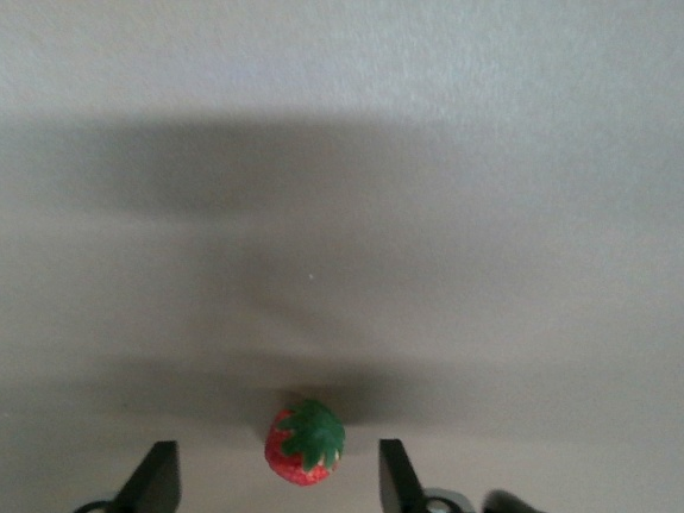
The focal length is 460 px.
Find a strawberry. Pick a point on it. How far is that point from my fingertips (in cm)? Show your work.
Where the fingertips would meet: at (275, 455), depth ≈ 16.4 cm
Strawberry: at (307, 435), depth ≈ 18.0 cm
Ahead = object depth − fingertip depth = 18.0 − 16.4 = 1.6 cm
Right of the fingertips ≈ 1.1 cm
Down from the fingertips ≈ -0.2 cm
Total distance = √(ahead² + right² + down²) = √(1.6² + 1.1² + (-0.2)²) = 2.0 cm
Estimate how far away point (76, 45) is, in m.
0.152
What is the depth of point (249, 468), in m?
0.210
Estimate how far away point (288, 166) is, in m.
0.162
